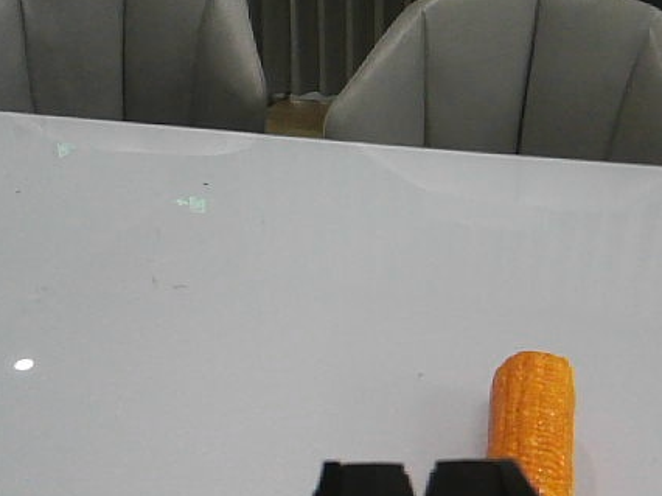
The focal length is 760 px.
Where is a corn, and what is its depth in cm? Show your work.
Location: (536, 431)
Edges: (489, 437), (574, 439)
Apparent size = √((574 - 489)² + (439 - 437)²) = 85 px
Real size ≈ 4.0 cm
Distance from the camera = focal length × real size / apparent size = 760 × 4.0 / 85 = 35.8 cm
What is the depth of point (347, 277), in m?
0.58
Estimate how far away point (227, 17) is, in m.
1.10
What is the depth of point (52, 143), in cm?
82.8
